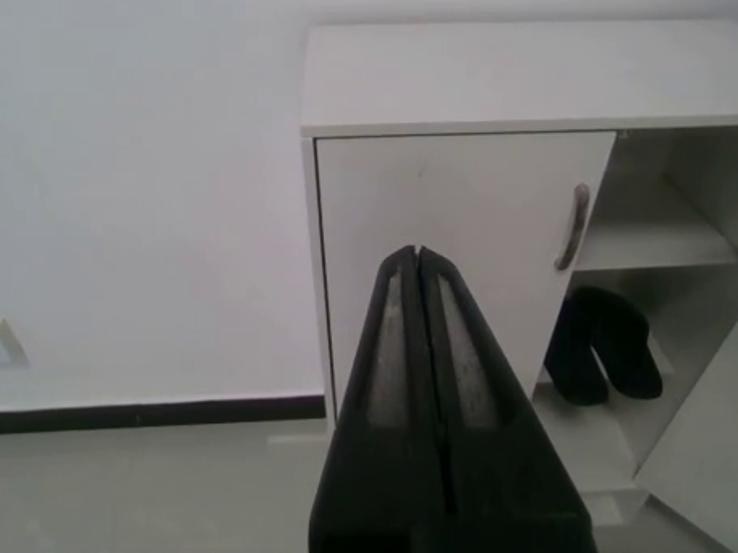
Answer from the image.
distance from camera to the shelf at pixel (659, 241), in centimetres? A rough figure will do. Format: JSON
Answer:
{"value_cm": 65}
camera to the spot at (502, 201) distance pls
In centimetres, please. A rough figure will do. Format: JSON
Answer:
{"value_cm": 46}
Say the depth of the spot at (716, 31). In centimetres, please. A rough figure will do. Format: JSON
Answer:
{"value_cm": 62}
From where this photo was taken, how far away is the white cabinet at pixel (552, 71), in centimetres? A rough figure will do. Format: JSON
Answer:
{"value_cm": 50}
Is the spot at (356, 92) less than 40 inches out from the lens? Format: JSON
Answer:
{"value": true}
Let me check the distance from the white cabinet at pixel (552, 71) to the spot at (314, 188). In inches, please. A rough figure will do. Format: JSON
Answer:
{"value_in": 10}
